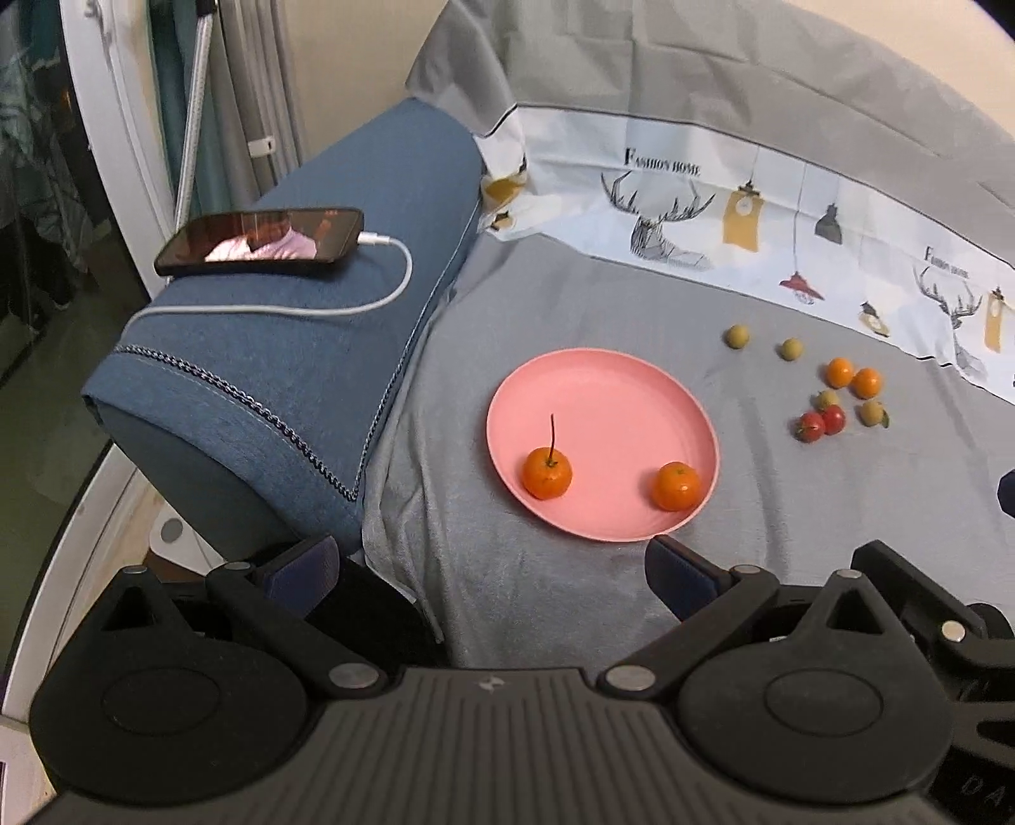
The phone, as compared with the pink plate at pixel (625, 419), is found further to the left in the image.
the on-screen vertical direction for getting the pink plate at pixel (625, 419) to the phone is up
